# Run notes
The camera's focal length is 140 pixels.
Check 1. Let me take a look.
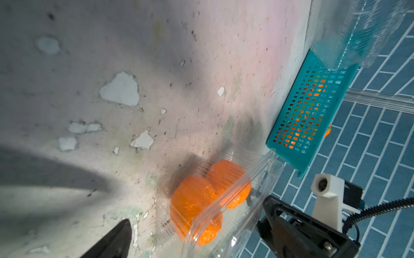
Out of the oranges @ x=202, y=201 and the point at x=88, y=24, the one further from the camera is the oranges @ x=202, y=201.
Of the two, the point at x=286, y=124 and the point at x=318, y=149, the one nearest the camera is the point at x=286, y=124.
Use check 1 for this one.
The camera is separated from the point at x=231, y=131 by 20.9 centimeters.
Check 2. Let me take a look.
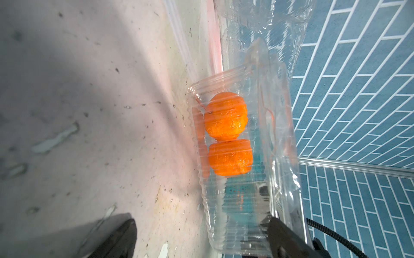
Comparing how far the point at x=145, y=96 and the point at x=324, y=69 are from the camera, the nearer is the point at x=145, y=96.
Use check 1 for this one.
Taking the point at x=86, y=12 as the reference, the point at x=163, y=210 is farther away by 8.5 centimeters.
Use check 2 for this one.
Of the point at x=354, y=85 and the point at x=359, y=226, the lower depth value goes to the point at x=354, y=85.
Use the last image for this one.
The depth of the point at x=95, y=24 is 6.4 centimeters.
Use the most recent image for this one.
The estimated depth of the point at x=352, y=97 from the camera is 47.7 centimeters.
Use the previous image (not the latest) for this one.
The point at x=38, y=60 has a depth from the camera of 5.6 centimeters.
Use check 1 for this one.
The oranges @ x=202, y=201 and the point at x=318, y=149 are 66.3 centimeters apart.
